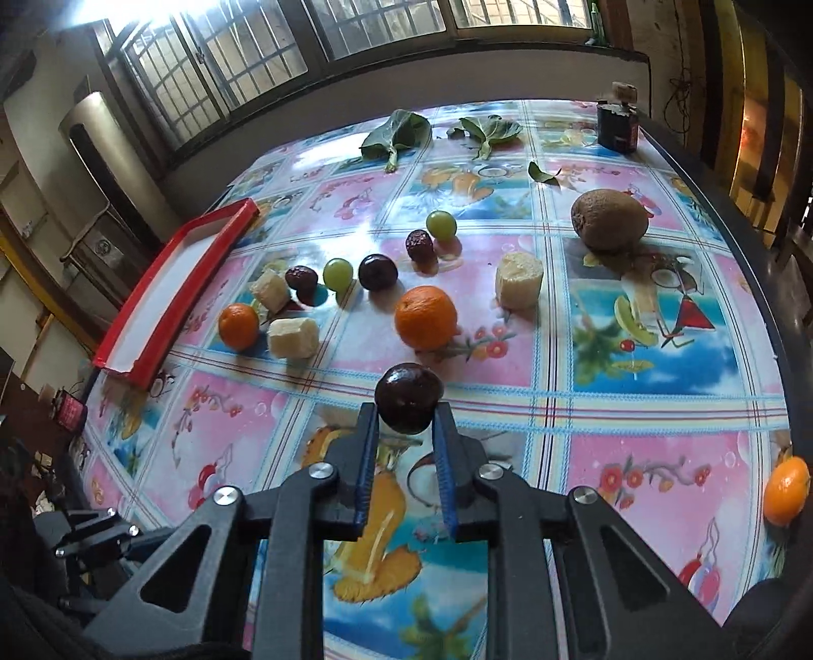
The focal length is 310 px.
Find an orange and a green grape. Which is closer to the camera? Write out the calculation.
Orange: pixel (425, 310), depth: about 15.7 cm
Green grape: pixel (337, 273), depth: about 22.4 cm
Comparison: 15.7 < 22.4
Closer to the camera: orange
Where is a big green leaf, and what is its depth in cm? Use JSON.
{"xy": [405, 129], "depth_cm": 37.7}
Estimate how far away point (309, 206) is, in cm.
35.0
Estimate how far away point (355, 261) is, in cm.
25.4
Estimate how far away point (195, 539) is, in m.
0.048
